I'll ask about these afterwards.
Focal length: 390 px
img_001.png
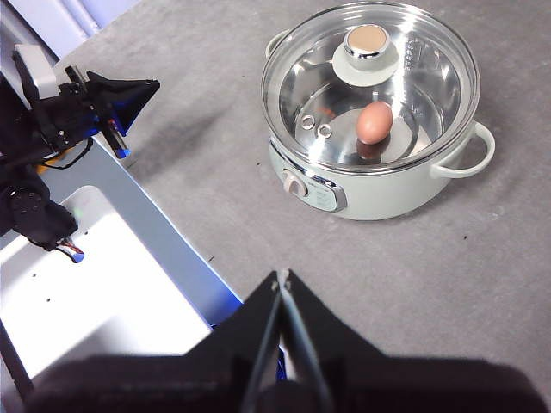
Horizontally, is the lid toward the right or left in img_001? right
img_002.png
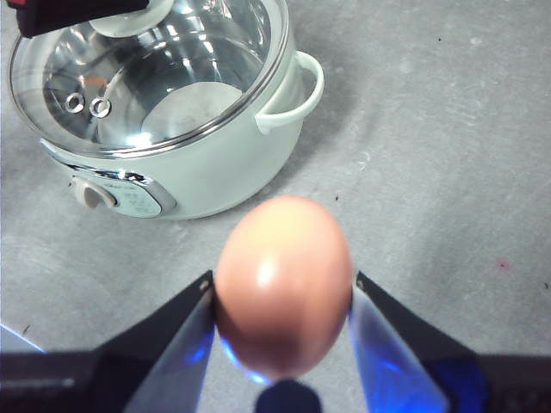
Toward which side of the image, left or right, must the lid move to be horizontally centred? right
